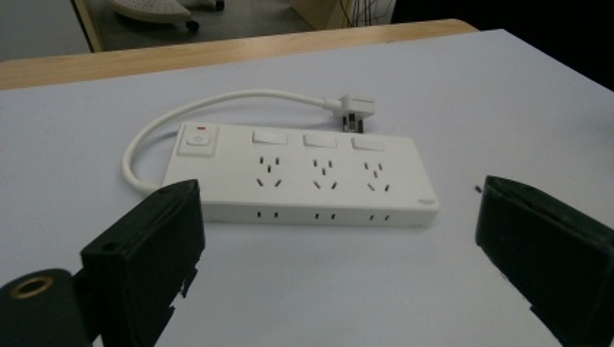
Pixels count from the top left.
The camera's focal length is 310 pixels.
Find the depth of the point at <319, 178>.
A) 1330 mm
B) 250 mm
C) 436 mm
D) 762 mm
B

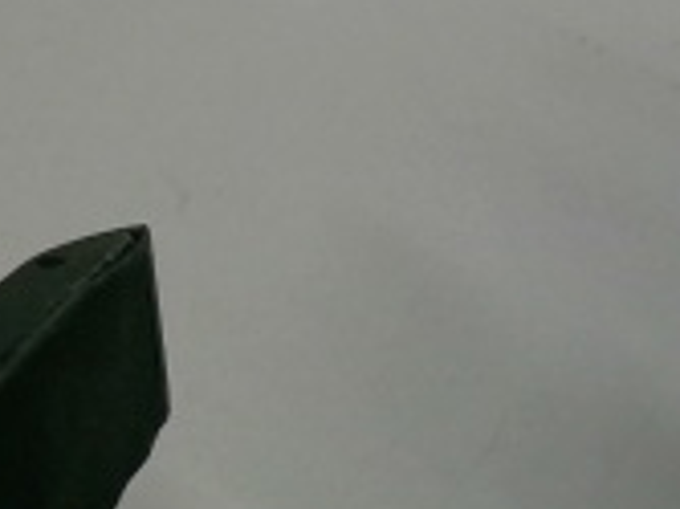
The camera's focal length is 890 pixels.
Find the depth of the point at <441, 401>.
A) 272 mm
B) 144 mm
B

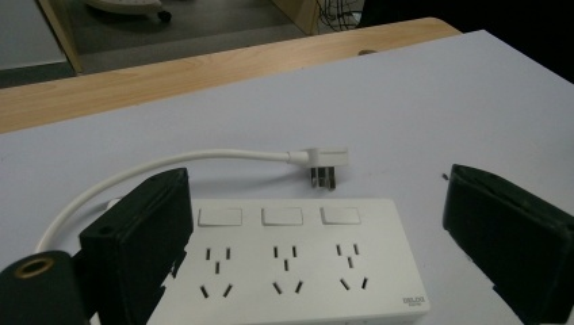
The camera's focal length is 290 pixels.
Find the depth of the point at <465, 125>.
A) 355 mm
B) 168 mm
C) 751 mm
A

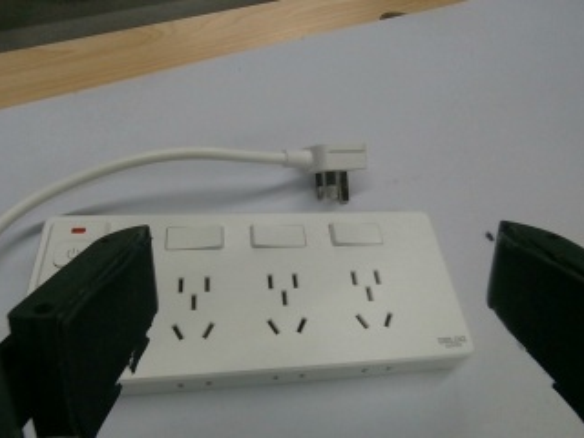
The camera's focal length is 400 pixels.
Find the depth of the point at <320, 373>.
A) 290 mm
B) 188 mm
B

